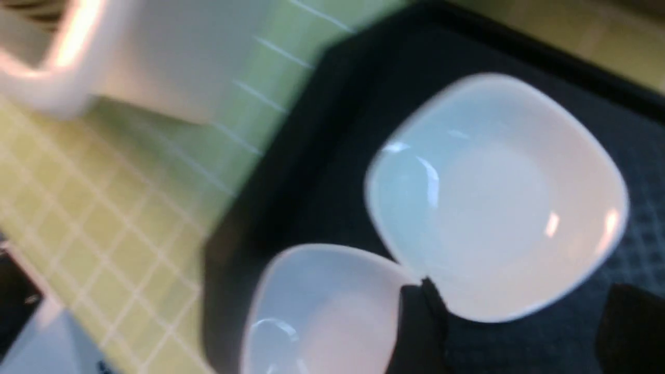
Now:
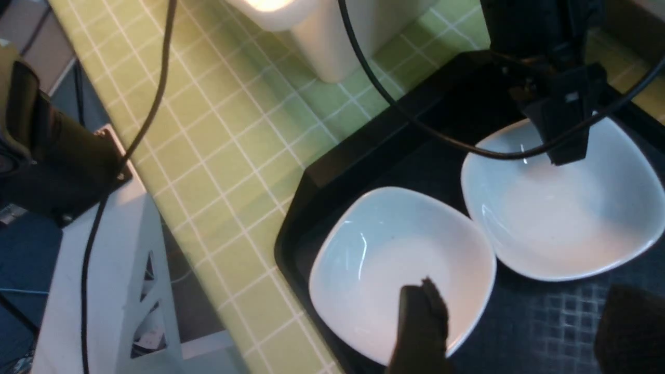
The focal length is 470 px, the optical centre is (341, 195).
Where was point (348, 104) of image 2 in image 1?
[231, 144]
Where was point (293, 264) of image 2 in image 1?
[227, 357]
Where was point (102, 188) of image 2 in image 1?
[20, 319]
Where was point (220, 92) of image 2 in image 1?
[100, 172]
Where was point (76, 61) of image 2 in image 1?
out of view
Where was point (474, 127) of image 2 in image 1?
[377, 131]
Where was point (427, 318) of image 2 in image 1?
on the gripper
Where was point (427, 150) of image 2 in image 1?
[333, 175]
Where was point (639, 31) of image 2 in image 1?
out of view
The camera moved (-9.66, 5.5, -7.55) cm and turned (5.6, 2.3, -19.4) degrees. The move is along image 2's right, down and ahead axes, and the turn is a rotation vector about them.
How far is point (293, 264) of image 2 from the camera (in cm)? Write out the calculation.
Same point in image 1: (227, 357)
Lens distortion: small
Without the rotation = (227, 357) rotated by (-5.6, -2.3, 19.4) degrees = (145, 358)
Disparity in x = 145 - 293 = -148 px
Pixels from centre = 145 - 341 = -196 px
Depth = (focal length · move right - pixels from centre · move ahead) / disparity = (470 · (-9.66) - (-196) · (-7.55)) / (-148) = (-4540.2 - 1479.8) / (-148) = -6020 / (-148) = 40.7 cm
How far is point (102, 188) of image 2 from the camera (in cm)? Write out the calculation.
Same point in image 1: (20, 319)
Lens distortion: small
Without the rotation = (20, 319) rotated by (-5.6, -2.3, 19.4) degrees = (-47, 249)
Disparity in x = -47 - 102 = -149 px
Pixels from centre = -47 - 341 = -388 px
Depth = (focal length · move right - pixels from centre · move ahead) / disparity = (470 · (-9.66) - (-388) · (-7.55)) / (-149) = (-4540.2 - 2929.4) / (-149) = -7469.6 / (-149) = 50.1 cm
